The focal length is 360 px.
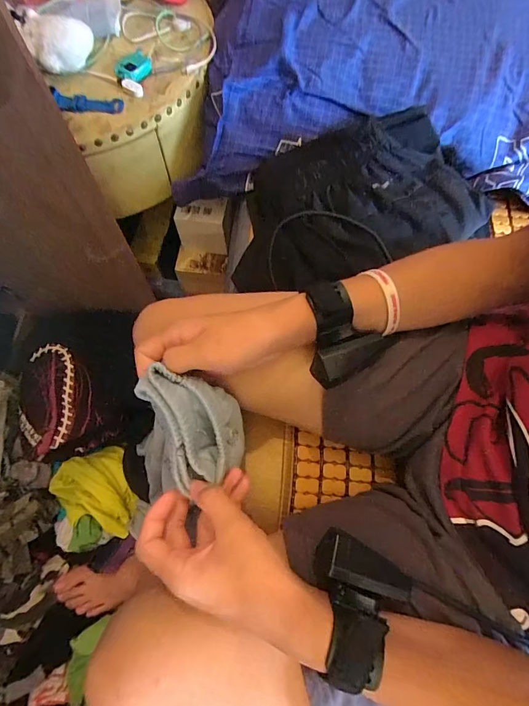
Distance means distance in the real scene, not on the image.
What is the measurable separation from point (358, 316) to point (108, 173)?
1.465 feet

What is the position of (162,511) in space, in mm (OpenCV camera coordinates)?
(-87, 136, 310)

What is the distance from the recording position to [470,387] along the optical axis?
354 mm

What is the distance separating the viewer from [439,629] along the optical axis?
0.270 meters

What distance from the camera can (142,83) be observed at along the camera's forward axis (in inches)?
21.07

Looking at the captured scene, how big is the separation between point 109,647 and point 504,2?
3.258ft

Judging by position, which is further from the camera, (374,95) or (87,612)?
(87,612)

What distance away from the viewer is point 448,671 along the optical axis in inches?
9.52

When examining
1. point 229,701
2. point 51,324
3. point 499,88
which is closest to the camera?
point 229,701

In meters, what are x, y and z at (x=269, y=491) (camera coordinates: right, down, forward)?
(0.006, 0.165, 0.433)

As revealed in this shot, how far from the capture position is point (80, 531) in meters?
0.687

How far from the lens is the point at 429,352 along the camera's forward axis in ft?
1.172

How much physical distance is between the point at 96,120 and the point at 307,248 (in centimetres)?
35.3

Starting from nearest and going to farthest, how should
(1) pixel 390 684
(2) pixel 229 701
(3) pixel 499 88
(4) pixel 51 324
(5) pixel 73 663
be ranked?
(1) pixel 390 684
(2) pixel 229 701
(3) pixel 499 88
(5) pixel 73 663
(4) pixel 51 324

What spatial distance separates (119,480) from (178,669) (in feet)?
1.769

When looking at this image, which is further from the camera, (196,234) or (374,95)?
(196,234)

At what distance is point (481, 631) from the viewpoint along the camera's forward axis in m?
0.281

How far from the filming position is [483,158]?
1.793ft

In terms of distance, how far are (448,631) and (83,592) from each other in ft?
2.392

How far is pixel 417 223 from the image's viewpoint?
464 millimetres

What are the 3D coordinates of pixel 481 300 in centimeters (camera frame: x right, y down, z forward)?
(21.1, -5.1, 35.0)

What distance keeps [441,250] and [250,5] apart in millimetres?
512

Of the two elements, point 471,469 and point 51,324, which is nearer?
point 471,469
